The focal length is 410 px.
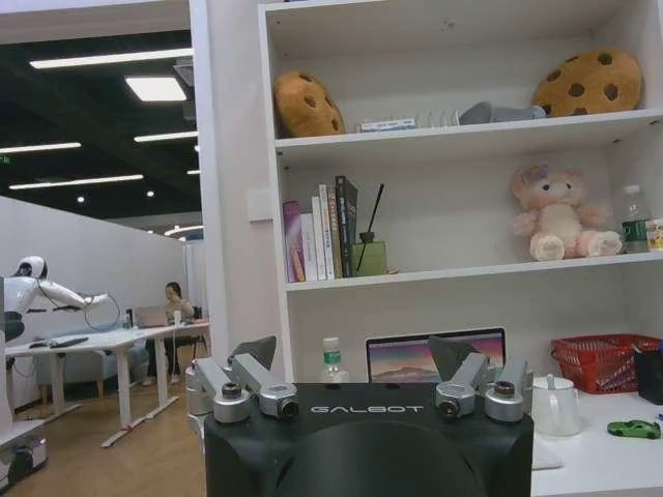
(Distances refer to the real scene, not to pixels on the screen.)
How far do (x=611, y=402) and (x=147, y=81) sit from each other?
17.016 feet

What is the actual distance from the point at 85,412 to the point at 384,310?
3.84m

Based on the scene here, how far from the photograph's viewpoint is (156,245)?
6.20m

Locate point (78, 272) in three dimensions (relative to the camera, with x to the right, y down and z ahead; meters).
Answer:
(-3.005, 0.224, 4.786)

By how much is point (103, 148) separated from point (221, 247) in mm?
5903

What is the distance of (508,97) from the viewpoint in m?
1.22

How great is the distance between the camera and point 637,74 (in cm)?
103.3

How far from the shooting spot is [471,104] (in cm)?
121.7

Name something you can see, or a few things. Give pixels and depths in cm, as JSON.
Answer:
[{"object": "laptop", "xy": [414, 357], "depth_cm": 86.0}, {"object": "car", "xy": [634, 427], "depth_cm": 75.8}]

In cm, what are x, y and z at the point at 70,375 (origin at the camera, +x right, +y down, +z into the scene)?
(-277.5, 129.1, 429.3)

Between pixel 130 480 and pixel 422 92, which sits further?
pixel 130 480

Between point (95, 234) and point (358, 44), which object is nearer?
point (358, 44)

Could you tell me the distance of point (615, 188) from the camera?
3.865 ft

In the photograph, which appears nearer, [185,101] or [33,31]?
[33,31]

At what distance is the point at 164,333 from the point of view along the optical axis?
397.5 centimetres

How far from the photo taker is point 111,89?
5.06m

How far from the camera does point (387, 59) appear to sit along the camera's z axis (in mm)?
1223

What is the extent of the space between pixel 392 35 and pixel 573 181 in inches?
25.42
